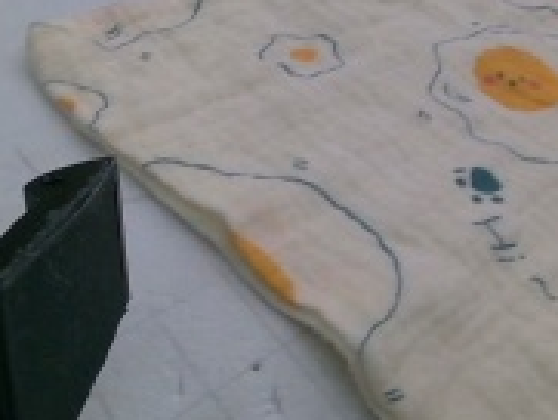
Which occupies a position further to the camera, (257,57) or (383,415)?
(257,57)

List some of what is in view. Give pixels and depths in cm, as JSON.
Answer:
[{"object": "cloth", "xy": [513, 180], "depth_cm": 20.3}]

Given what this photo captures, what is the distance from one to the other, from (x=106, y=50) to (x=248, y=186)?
3.16 inches

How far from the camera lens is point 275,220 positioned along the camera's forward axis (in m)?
0.184

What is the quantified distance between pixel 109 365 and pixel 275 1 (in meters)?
0.166

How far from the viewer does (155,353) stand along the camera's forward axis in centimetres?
15.4

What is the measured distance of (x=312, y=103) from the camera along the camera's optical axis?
0.220m

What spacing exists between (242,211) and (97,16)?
10.8 centimetres

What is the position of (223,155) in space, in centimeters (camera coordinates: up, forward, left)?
(1.6, 20.0, 1.6)

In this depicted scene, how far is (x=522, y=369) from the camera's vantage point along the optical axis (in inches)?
6.23

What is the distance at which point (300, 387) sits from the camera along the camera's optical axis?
0.497ft

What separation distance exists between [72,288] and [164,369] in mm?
74

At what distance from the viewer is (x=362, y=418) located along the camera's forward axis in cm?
14.7

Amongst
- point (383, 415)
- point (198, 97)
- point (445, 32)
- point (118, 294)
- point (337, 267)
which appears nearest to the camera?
point (118, 294)

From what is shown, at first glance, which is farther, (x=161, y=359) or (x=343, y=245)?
(x=343, y=245)

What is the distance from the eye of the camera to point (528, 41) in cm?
25.9

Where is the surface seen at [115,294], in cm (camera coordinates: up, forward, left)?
(-1.2, 9.6, 2.3)

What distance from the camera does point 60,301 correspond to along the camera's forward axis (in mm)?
80
